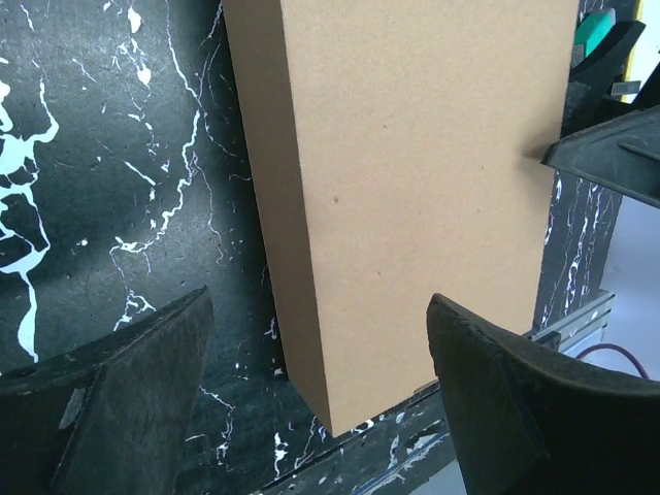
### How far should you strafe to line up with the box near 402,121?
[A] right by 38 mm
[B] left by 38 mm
[A] right by 38 mm

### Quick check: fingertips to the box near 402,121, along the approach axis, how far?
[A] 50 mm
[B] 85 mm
[B] 85 mm

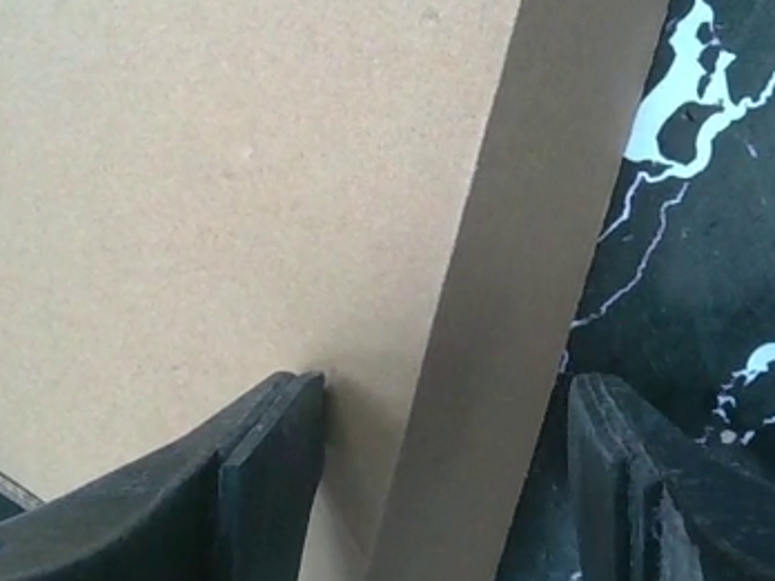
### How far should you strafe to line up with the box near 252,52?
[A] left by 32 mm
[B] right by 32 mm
[A] left by 32 mm

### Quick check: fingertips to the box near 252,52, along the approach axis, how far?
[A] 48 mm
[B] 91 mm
[A] 48 mm

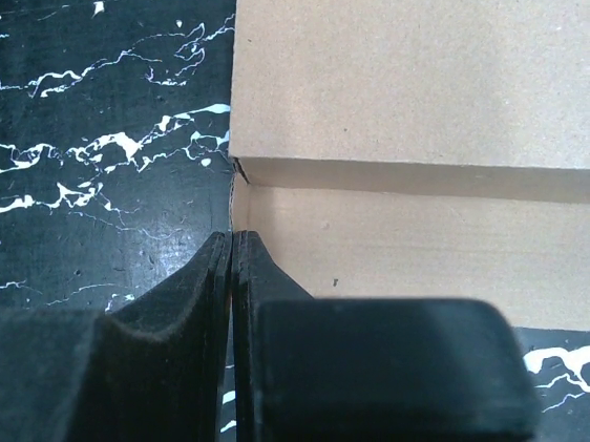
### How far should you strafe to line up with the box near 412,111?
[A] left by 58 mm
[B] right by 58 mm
[B] right by 58 mm

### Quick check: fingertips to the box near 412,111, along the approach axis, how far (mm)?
20 mm.

